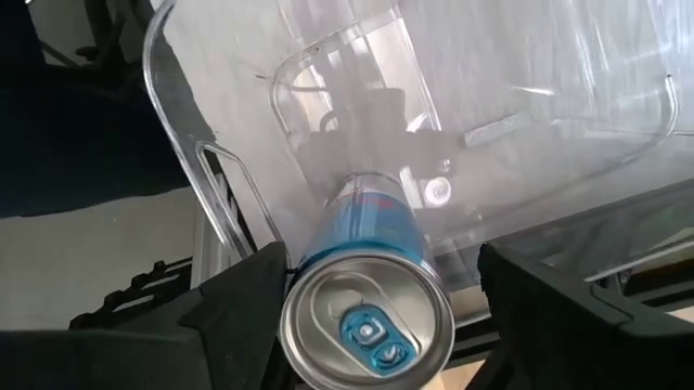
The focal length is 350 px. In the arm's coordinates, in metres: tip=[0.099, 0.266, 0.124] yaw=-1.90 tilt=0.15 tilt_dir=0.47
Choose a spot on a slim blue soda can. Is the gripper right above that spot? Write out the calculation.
Slim blue soda can: at (369, 319)
Spot straight below the gripper: (386, 254)
Error right in the picture: about -0.005 m
Error up in the picture: about -0.016 m
Picture right, in the arm's axes = (cos(yaw), sin(yaw)) = (cos(-1.90), sin(-1.90)) = (-0.323, -0.946)
Picture up, in the arm's axes = (-sin(yaw), cos(yaw)) = (0.946, -0.323)
Move = error right * picture right + error up * picture up = -0.005 * (-0.323, -0.946) + (-0.016) * (0.946, -0.323) = (-0.014, 0.010) m
Goal = tip + move = (0.099, 0.266) + (-0.014, 0.010) = (0.085, 0.276) m
Distance to move = sqrt((-0.014)^2 + 0.010^2) = 0.017 m
Lined up (within 0.02 m)? 0.017 < 0.02, so yes
